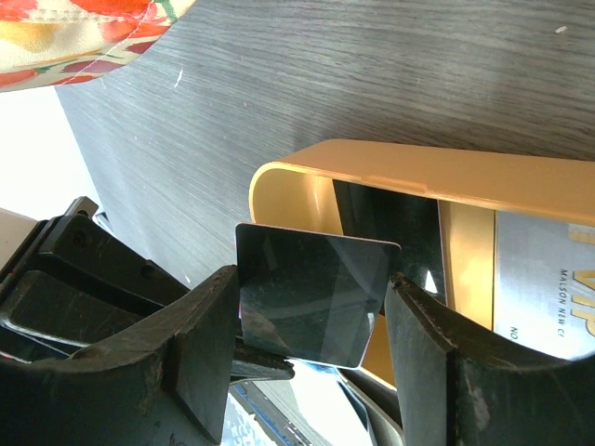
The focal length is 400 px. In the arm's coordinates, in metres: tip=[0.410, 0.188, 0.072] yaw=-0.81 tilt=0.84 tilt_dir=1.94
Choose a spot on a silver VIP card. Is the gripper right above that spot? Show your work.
Silver VIP card: at (585, 288)
Going straight down, the gripper lands at: (314, 276)
Offset right in the image ≈ 0.075 m
Offset up in the image ≈ 0.013 m (as if seen from straight overhead; perspective puts the point's pixel below the landing spot)
Image right, in the arm's axes = (cos(yaw), sin(yaw)) = (cos(-0.81), sin(-0.81)) = (0.689, -0.724)
Image up, in the arm's axes = (-sin(yaw), cos(yaw)) = (0.724, 0.689)
Move = offset right × image right + offset up × image up = 0.075 × (0.689, -0.724) + 0.013 × (0.724, 0.689) = (0.061, -0.045) m
Goal = tip + move = (0.410, 0.188) + (0.061, -0.045) = (0.471, 0.143) m
Length of the move = √(0.061² + (-0.045)²) = 0.076 m
Lined up (within 0.02 m)? 0.076 ≥ 0.02, so no
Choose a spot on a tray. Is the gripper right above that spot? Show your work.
Tray: at (528, 181)
Going straight down, the gripper lands at: (314, 276)
Offset right in the image ≈ 0.053 m
Offset up in the image ≈ 0.049 m
Image right, in the arm's axes = (cos(yaw), sin(yaw)) = (cos(-0.81), sin(-0.81)) = (0.689, -0.724)
Image up, in the arm's axes = (-sin(yaw), cos(yaw)) = (0.724, 0.689)
Move = offset right × image right + offset up × image up = 0.053 × (0.689, -0.724) + 0.049 × (0.724, 0.689) = (0.072, -0.005) m
Goal = tip + move = (0.410, 0.188) + (0.072, -0.005) = (0.482, 0.183) m
Length of the move = √(0.072² + (-0.005)²) = 0.072 m
Lined up (within 0.02 m)? 0.072 ≥ 0.02, so no
